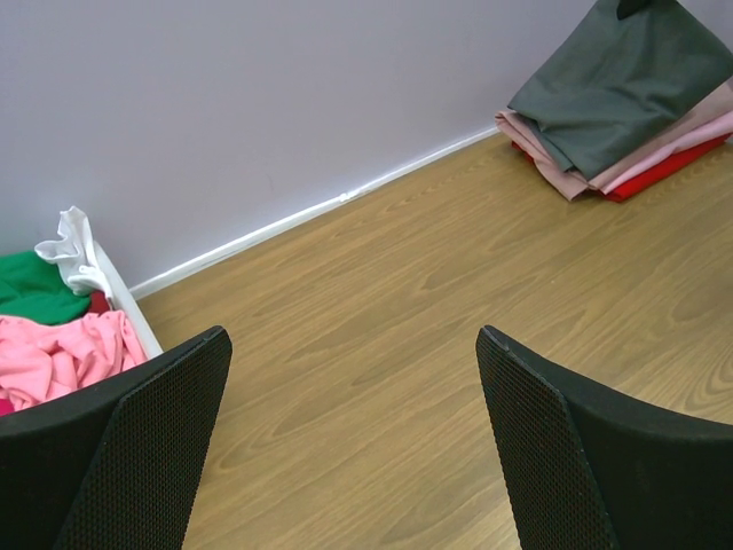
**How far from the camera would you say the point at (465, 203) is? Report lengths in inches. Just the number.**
26.7

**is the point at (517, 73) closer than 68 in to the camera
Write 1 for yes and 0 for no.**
1

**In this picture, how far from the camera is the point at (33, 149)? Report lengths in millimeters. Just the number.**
504

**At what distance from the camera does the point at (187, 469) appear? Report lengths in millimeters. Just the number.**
116

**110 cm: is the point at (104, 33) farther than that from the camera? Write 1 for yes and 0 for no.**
0

